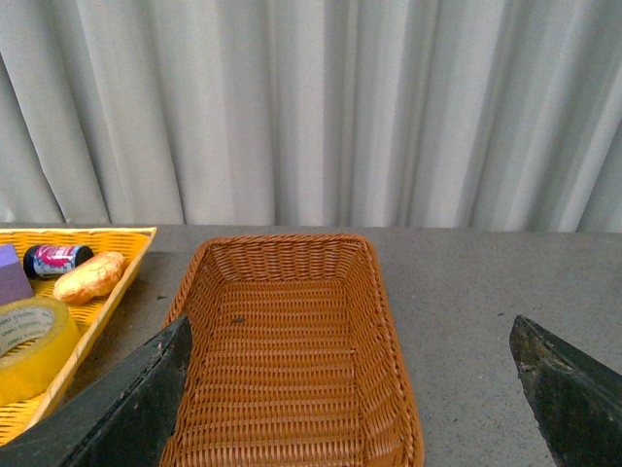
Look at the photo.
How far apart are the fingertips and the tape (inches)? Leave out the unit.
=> 16.1
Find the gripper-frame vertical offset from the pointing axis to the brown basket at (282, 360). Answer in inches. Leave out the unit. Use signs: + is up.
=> -10.2
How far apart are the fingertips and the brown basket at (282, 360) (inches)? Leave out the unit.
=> 13.6
